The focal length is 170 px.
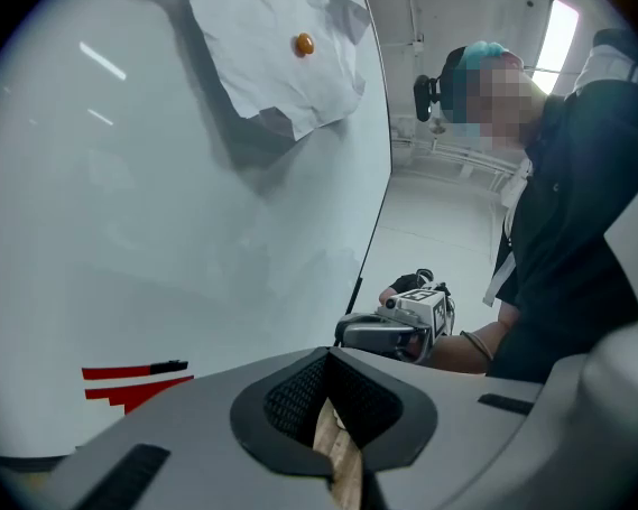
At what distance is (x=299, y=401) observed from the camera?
0.066 metres

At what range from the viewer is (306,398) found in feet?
0.231

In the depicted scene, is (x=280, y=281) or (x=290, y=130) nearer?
(x=290, y=130)

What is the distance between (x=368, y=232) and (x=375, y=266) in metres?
1.572

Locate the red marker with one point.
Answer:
(129, 372)

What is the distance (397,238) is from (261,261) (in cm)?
223.2

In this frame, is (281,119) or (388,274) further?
(388,274)

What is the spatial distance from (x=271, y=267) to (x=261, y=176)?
107 mm

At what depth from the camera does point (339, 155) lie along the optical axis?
283mm

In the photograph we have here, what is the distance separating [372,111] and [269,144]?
0.400 m

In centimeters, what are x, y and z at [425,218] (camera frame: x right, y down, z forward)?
(145.4, -52.3, 206.6)

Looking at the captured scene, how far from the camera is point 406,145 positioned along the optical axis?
1.856 metres

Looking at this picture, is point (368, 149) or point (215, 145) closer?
point (215, 145)

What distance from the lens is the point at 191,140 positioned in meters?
0.093

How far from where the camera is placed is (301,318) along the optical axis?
0.318 meters

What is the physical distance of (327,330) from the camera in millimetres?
502

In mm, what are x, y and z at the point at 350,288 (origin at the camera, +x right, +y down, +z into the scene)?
(118, 127, 620)

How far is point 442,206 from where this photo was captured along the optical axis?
202.4 centimetres
